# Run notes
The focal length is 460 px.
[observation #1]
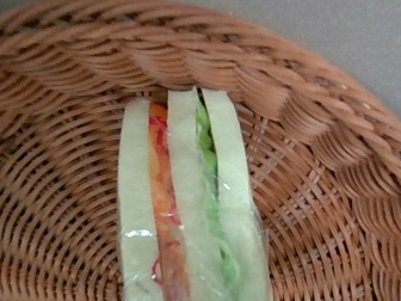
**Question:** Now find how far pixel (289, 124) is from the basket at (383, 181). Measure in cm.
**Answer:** 4.7 cm.

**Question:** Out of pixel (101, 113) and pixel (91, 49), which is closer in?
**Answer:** Pixel (91, 49).

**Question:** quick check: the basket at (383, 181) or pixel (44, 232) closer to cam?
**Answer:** The basket at (383, 181).

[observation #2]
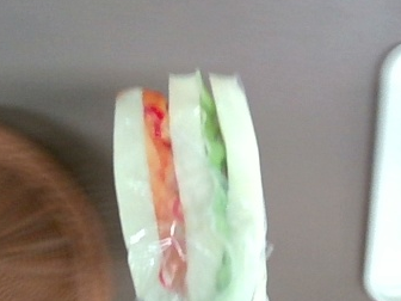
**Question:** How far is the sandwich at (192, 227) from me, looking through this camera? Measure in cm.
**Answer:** 12.8 cm.

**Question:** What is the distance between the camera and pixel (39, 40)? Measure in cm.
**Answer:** 42.7 cm.

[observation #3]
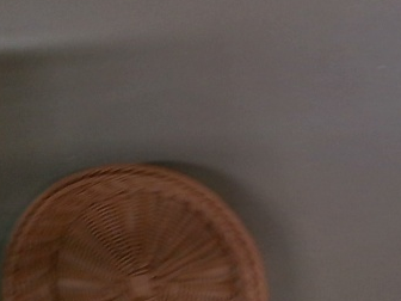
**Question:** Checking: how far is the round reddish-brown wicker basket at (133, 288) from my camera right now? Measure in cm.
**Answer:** 55.5 cm.

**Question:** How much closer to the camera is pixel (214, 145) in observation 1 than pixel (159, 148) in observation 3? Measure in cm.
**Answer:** 36.8 cm.

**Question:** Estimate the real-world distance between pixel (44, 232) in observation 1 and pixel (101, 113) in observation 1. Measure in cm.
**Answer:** 7.0 cm.

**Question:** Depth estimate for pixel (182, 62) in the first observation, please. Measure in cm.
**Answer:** 18.9 cm.

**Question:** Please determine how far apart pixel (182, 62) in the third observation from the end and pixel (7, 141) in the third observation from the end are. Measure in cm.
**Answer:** 9.9 cm.

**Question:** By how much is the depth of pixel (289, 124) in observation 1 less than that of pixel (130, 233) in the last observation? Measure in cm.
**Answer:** 34.6 cm.

